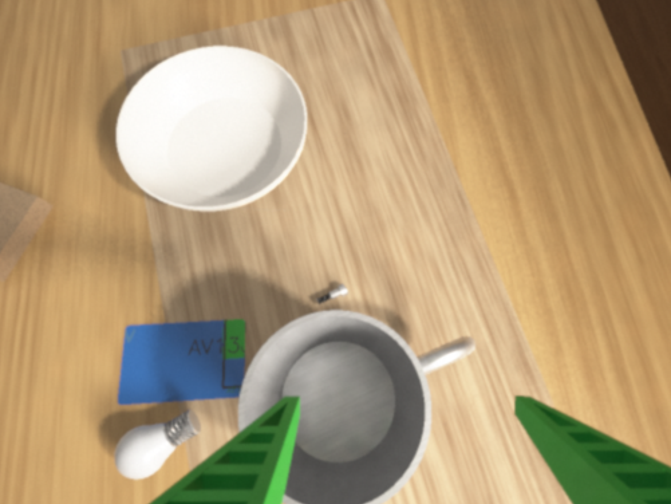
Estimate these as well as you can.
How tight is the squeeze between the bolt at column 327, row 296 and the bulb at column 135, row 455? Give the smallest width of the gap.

4.2 inches

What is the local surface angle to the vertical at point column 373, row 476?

4°

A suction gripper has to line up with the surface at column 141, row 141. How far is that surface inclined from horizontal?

51°

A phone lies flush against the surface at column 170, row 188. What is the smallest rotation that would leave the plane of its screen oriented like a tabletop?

46°

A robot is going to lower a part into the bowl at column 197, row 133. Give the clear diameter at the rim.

5.4 inches

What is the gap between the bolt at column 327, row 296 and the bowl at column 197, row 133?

3.3 inches

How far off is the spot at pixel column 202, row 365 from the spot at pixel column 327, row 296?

3.9 inches

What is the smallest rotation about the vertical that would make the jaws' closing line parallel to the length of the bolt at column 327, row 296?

26°

